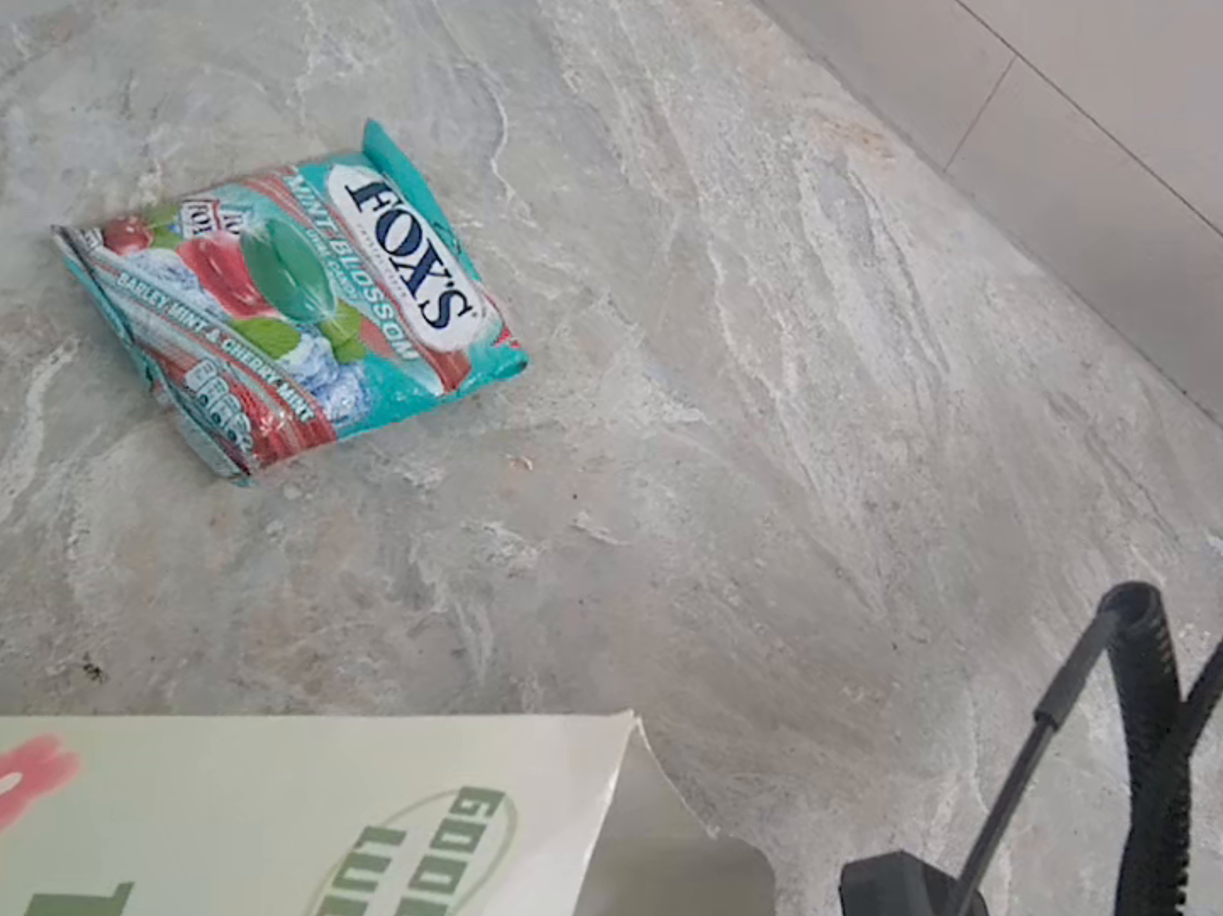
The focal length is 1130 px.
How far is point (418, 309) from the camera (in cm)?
48.4
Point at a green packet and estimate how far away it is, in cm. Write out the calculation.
Pixel: (295, 297)
Opposite edges: (136, 359), (456, 238)
Apparent size = √((456 - 136)² + (359 - 238)²) = 342 px
Physical size ≈ 13.9 cm
Depth = focal length · physical size / apparent size = 1130 · 13.9 / 342 = 45.9 cm
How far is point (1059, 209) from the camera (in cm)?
72.5
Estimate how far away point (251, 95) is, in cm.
54.0
